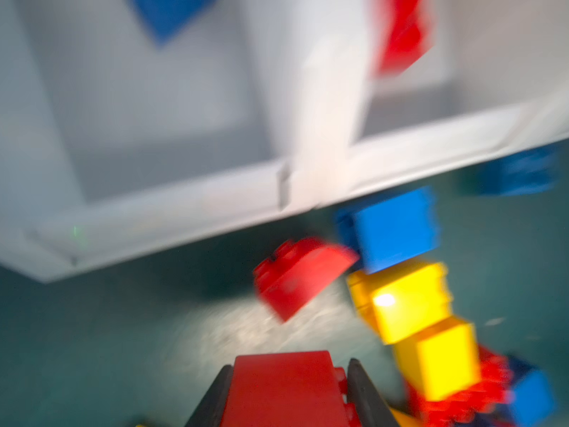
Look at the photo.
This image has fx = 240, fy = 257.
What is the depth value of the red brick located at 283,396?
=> I'd estimate 7.4 cm.
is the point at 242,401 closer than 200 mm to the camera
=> Yes
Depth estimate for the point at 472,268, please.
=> Somewhere near 17.2 cm.
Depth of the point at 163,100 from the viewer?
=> It's roughly 12.8 cm from the lens.
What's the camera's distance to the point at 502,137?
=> I'd say 11.8 cm.
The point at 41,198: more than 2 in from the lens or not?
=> Yes
